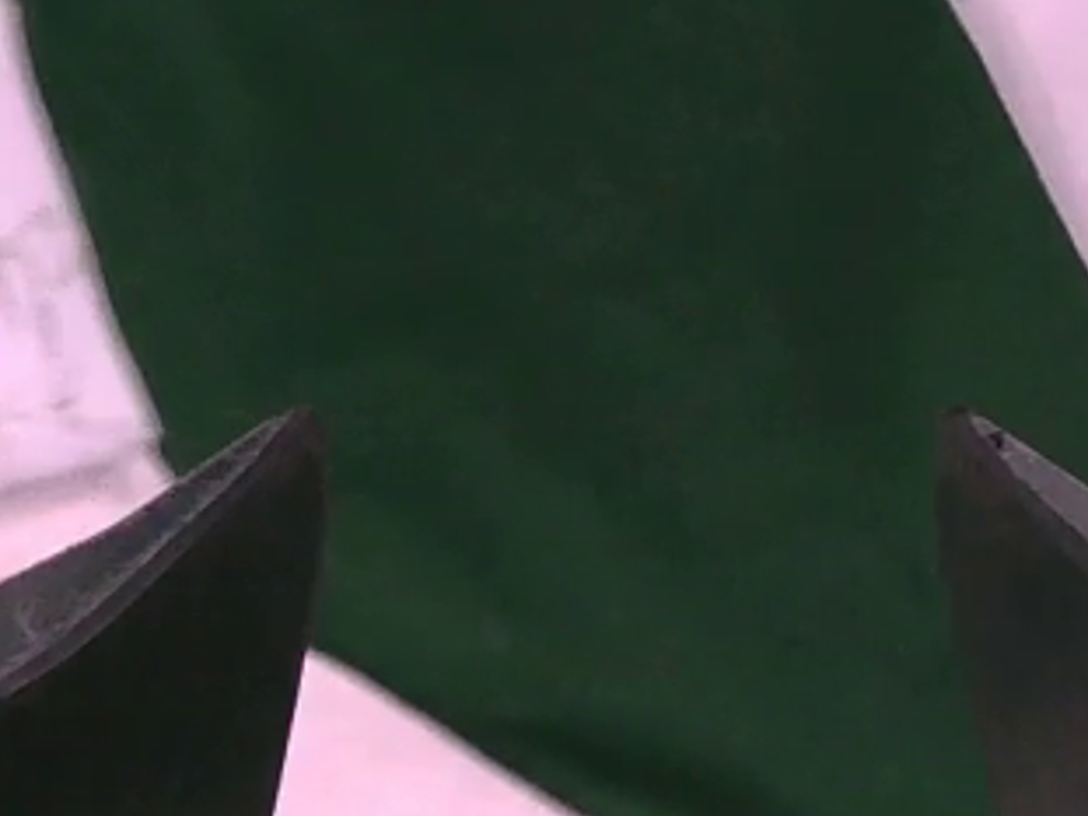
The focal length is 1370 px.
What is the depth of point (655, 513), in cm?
29.1
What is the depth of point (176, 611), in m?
0.102
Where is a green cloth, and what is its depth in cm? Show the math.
Pixel: (523, 103)
Opposite edges: (337, 497), (1009, 129)
Size in the image = √((1009 − 337)² + (497 − 129)²) = 766 px
Actual size ≈ 16.2 cm
Distance from the camera = focal length × actual size ÷ size in the image = 1370 × 16.2 ÷ 766 = 29.0 cm
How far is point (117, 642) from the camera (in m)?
0.091
